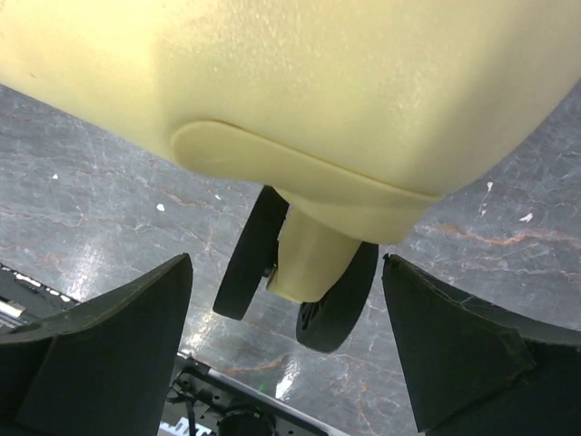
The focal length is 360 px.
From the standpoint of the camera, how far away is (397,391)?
39.9 centimetres

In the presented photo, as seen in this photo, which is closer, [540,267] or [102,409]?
[102,409]

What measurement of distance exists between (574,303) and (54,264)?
51.6 cm

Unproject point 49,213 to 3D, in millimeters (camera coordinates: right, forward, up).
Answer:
(-228, 333, 6)

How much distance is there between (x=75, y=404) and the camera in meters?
0.069

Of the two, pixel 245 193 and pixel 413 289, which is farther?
pixel 245 193

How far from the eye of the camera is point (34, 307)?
38.1 centimetres

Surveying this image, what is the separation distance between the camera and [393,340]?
14.53 inches

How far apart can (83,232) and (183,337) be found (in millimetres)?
149

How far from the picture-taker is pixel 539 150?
0.929 ft

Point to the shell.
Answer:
(300, 82)

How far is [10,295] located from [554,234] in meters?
0.543

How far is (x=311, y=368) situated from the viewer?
0.392 meters

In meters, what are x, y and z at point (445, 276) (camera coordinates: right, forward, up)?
(0.147, 0.335, -0.054)

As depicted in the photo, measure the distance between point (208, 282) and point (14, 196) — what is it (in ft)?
0.647

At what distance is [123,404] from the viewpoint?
0.089m

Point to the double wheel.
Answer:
[313,282]

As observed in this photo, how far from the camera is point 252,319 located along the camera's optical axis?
369mm

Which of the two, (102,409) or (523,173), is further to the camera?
(523,173)
